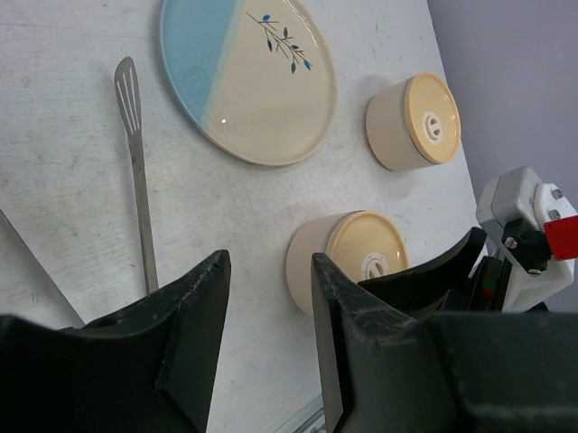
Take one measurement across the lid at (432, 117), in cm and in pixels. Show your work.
Physical size ≈ 11.1 cm
Edge pixels: (418, 75), (447, 161)
Size in pixels = √((447 − 418)² + (161 − 75)²) = 91 px
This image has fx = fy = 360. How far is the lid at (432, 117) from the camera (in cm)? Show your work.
Distance = focal length × physical size ÷ size in pixels = 360 × 11.1 ÷ 91 = 43.9 cm
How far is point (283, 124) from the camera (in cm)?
37.5
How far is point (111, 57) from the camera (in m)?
0.284
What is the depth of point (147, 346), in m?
0.062
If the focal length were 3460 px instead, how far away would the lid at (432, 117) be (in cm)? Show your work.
Distance = focal length × physical size ÷ size in pixels = 3460 × 11.1 ÷ 91 = 422.0 cm
